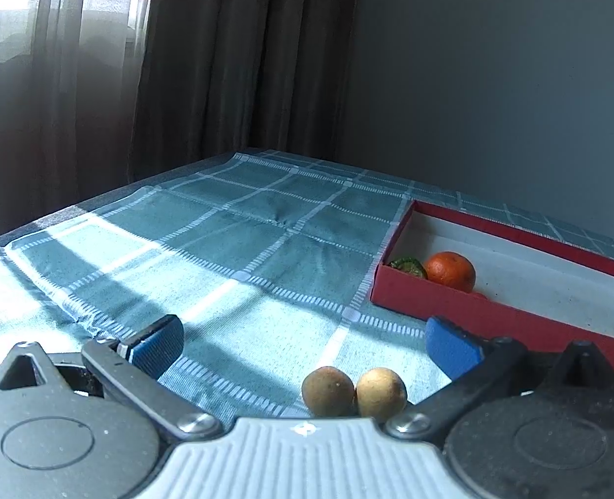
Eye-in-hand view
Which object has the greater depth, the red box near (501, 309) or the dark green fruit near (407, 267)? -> The dark green fruit.
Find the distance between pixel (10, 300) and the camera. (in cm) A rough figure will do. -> About 19 centimeters.
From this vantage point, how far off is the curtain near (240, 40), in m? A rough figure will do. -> About 0.77 meters.
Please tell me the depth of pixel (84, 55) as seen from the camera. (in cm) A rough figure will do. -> About 58 centimeters.
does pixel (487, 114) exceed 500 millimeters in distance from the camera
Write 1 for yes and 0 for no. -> 1
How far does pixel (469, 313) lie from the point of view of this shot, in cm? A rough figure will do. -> About 24 centimeters.
